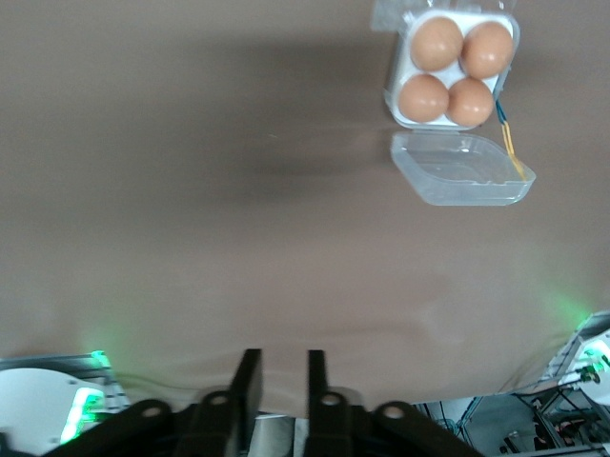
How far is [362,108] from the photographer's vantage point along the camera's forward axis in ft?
1.216

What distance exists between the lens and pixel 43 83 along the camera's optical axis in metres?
0.312

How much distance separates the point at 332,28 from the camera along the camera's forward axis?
1.052 feet

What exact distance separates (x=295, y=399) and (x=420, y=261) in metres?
0.382

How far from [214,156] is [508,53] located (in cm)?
28.5

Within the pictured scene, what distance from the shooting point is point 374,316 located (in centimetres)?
58.1

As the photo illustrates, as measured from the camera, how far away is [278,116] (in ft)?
1.189

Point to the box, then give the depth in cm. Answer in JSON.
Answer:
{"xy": [396, 91], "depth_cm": 34.4}

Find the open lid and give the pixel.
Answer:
(462, 172)

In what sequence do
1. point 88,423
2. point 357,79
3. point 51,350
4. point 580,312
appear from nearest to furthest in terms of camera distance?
point 357,79, point 51,350, point 88,423, point 580,312

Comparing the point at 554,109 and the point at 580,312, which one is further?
the point at 580,312

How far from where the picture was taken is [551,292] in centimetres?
61.8

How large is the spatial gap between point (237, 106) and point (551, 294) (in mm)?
596

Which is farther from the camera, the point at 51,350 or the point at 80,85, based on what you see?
the point at 51,350

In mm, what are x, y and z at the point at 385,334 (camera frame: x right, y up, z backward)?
(130, -171, -617)

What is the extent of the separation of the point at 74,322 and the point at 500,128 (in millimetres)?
581

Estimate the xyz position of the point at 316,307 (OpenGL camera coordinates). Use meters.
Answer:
(0.013, -0.112, -0.548)

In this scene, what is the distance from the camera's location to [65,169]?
0.360m

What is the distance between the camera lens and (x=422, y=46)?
309 mm
